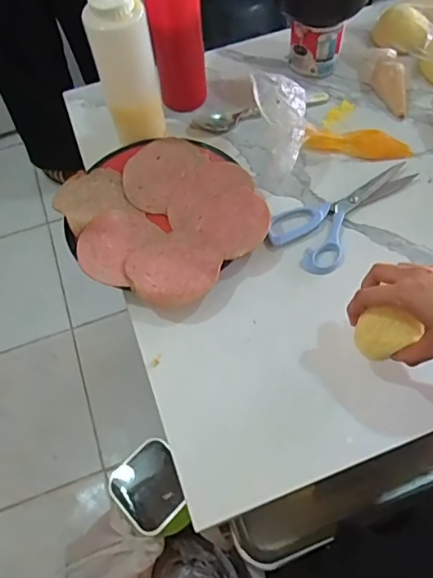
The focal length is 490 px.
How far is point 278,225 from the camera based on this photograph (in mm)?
571

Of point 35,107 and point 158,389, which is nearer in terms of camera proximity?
point 158,389

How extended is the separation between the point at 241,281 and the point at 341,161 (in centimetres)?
21.5

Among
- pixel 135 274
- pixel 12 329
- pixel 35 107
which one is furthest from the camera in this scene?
pixel 12 329

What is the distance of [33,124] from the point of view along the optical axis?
4.422 ft

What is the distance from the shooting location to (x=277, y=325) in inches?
20.37

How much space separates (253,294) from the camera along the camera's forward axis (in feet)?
1.755

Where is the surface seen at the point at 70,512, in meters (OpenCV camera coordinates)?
(-0.358, 0.544, 1.256)

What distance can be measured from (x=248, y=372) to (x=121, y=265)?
0.176 meters

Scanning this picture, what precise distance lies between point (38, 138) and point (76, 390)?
2.392ft

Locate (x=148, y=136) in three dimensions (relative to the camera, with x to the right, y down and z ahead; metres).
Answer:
(-0.086, -0.193, 0.613)

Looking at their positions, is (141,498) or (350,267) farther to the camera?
(141,498)

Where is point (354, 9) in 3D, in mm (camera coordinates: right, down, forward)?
(172, -346, 590)

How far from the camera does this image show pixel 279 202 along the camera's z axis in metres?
0.589

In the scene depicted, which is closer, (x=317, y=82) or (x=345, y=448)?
(x=345, y=448)

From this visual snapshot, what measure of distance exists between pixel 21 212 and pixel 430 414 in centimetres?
147.3

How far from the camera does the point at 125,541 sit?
105.2 centimetres

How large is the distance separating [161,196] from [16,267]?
114.1cm

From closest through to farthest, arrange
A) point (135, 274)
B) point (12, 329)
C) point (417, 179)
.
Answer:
1. point (135, 274)
2. point (417, 179)
3. point (12, 329)

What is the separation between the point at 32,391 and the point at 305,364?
1.065 meters

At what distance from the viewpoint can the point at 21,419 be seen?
1339 millimetres

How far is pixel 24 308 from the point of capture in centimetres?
157.2

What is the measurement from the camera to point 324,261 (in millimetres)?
544
